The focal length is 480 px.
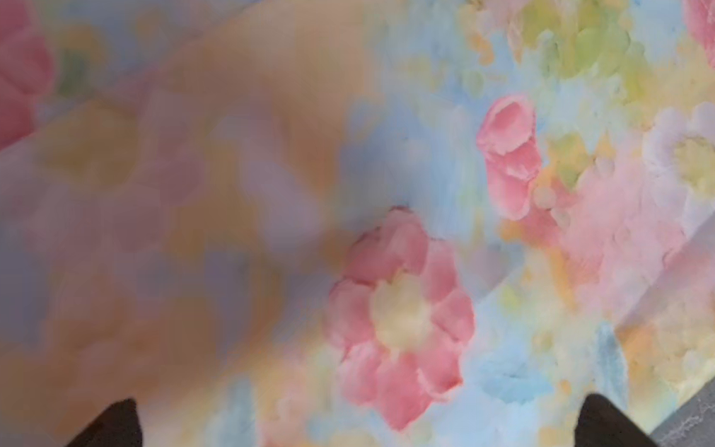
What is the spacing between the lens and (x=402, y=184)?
145mm

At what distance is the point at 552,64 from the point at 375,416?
0.12 metres

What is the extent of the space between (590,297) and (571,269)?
0.040ft

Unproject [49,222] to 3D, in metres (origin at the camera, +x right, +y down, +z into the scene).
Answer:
(-0.078, -0.001, 0.122)

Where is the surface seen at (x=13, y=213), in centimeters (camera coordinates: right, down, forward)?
(-8.6, -0.3, 12.0)

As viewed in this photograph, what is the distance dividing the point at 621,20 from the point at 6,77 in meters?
0.20

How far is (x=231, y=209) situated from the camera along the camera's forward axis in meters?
0.13

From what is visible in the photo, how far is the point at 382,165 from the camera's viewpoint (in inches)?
5.64

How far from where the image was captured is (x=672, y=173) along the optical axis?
0.18 m

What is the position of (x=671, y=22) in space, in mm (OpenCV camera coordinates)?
(123, -74, 178)

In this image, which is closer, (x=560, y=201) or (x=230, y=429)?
(x=230, y=429)

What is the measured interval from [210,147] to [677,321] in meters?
0.17

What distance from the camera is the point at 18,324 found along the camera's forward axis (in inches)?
4.77

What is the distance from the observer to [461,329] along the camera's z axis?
14.9cm

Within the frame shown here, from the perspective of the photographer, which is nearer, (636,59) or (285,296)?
(285,296)

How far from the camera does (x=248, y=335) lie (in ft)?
0.43

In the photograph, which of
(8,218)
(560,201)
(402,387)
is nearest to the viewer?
(8,218)

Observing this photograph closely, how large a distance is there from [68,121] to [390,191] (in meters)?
0.09

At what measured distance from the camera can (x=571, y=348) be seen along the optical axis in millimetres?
165

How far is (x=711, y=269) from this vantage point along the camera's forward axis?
0.582 ft

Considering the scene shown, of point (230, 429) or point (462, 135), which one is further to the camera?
point (462, 135)

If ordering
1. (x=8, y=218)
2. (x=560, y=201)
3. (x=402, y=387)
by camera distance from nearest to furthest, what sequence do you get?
(x=8, y=218)
(x=402, y=387)
(x=560, y=201)

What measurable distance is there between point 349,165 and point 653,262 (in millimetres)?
118
